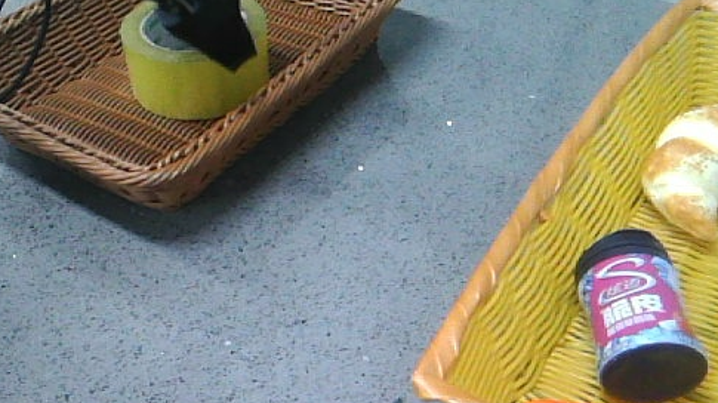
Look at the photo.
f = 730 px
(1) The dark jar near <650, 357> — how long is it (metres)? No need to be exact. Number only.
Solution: 0.09
